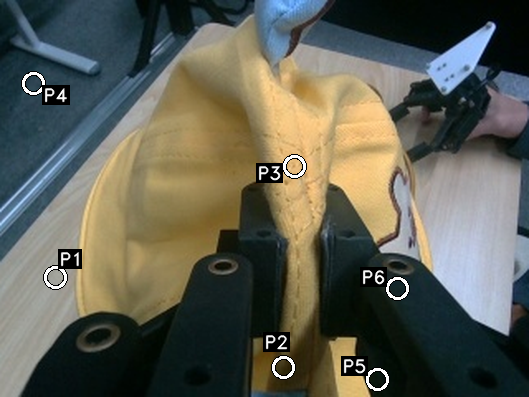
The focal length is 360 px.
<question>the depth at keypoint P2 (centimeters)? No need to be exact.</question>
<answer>Around 8 cm</answer>
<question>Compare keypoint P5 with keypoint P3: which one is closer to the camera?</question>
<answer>Keypoint P5</answer>
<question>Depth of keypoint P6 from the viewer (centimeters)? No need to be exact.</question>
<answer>Around 7 cm</answer>
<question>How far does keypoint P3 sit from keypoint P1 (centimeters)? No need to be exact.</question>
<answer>Around 46 cm</answer>
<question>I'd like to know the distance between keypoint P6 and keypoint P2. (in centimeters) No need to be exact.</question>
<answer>Around 3 cm</answer>
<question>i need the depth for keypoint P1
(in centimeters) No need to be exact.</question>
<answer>Around 44 cm</answer>
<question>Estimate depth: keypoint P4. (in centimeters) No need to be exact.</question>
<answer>Around 155 cm</answer>
